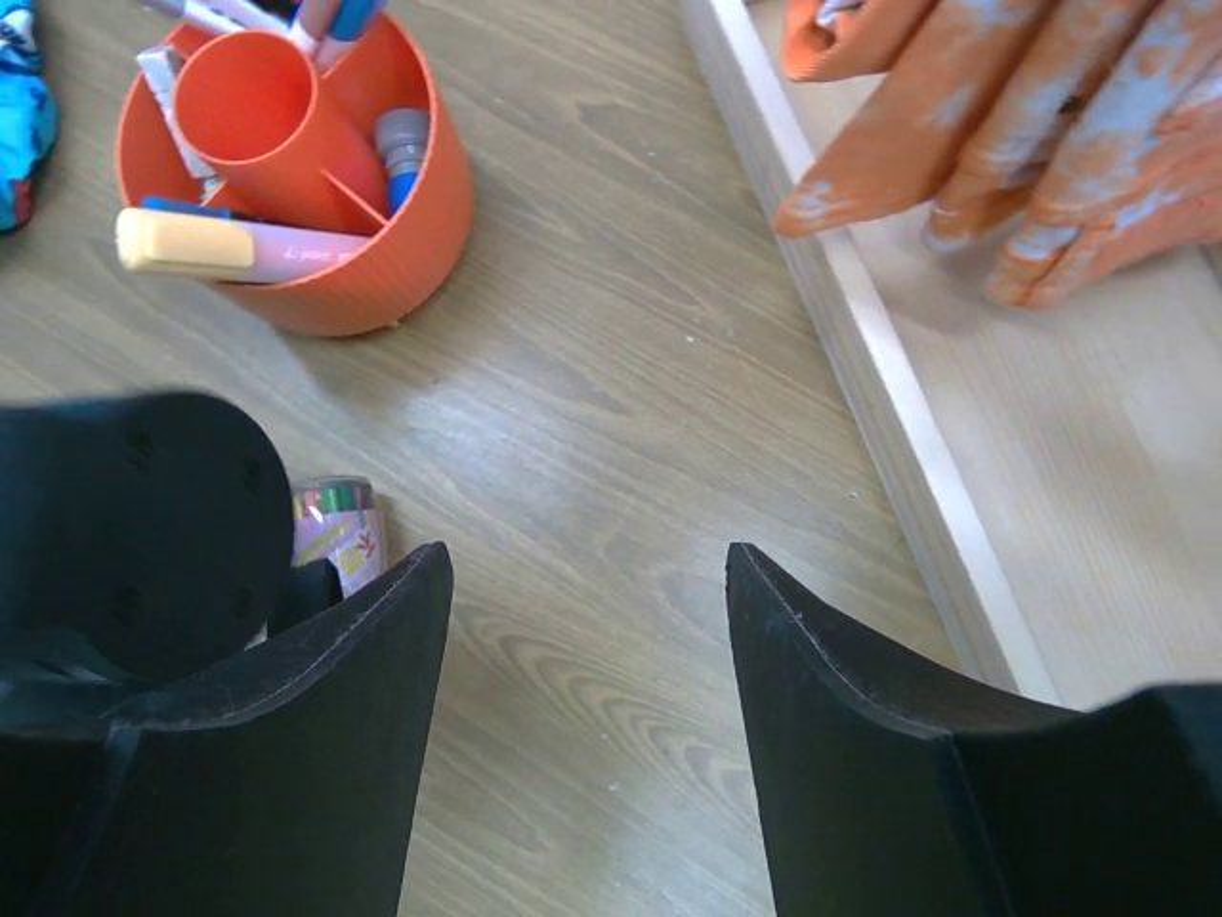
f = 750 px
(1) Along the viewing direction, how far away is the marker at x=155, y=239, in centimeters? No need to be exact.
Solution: 27cm
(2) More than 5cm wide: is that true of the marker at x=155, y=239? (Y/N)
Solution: N
